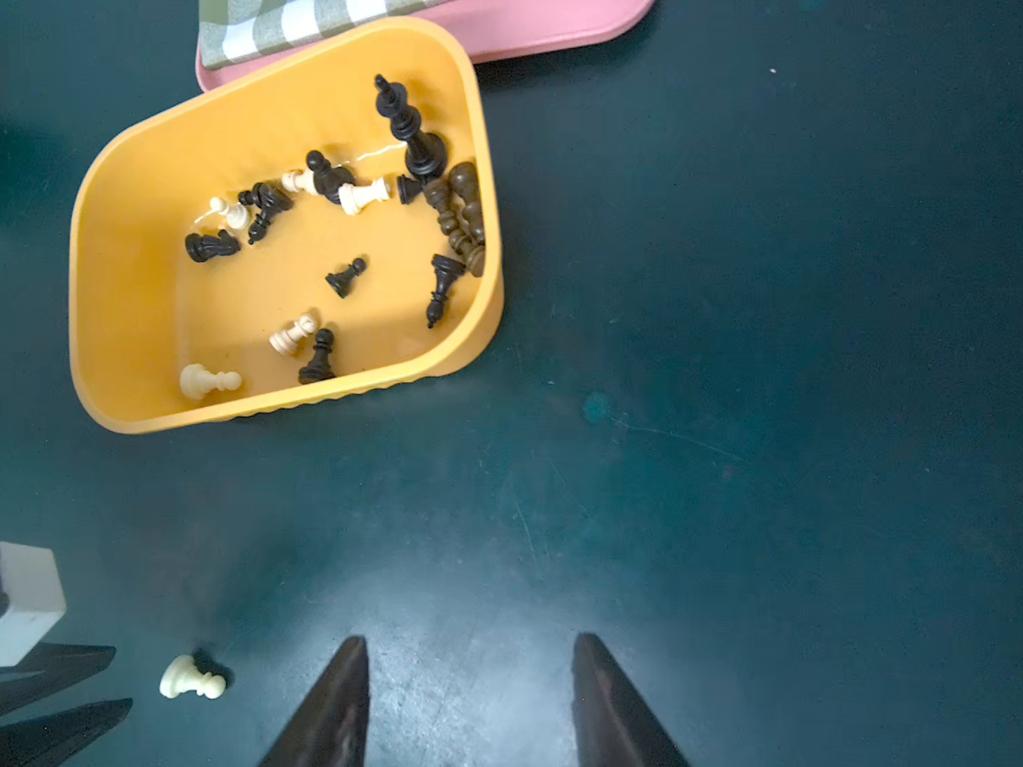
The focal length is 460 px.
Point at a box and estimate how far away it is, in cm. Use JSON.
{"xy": [132, 306], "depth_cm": 28.5}
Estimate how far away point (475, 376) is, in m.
0.26
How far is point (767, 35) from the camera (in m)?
0.24
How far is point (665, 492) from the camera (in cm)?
22.8
